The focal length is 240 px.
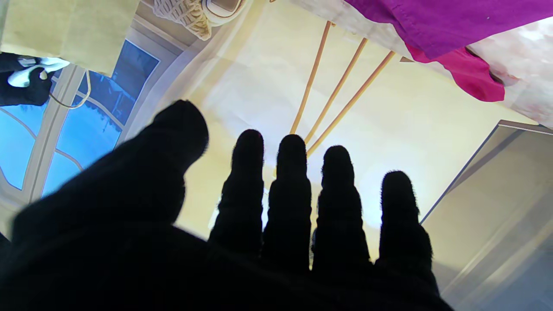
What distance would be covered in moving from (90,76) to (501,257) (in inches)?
41.42

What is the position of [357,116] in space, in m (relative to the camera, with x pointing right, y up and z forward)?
(0.181, 0.081, 0.540)

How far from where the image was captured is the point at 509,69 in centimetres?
29.2

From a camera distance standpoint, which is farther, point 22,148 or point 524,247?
point 22,148

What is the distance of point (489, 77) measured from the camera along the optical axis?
0.325 metres

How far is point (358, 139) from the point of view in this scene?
1.771ft

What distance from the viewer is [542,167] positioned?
39.6 centimetres

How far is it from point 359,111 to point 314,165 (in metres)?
0.162

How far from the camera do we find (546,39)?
21.0 cm

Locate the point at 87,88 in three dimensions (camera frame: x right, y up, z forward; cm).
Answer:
(-54.0, 17.9, 65.9)

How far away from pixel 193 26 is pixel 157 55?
12.7cm

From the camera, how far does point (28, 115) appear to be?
65.5 cm

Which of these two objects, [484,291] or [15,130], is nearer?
[484,291]

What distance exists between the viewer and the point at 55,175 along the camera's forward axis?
0.662 metres

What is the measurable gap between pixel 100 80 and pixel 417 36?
2.528 ft

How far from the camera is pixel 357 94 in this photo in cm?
53.9

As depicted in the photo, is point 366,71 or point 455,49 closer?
point 455,49

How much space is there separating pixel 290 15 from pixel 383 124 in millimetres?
355

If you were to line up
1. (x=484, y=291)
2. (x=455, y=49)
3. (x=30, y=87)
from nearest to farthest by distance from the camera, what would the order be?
1. (x=455, y=49)
2. (x=30, y=87)
3. (x=484, y=291)

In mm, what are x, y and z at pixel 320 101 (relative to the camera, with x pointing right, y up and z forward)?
(102, 124, 573)

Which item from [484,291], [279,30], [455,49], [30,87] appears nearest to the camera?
[455,49]

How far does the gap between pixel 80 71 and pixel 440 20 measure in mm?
842

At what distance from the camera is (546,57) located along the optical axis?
23.3 centimetres
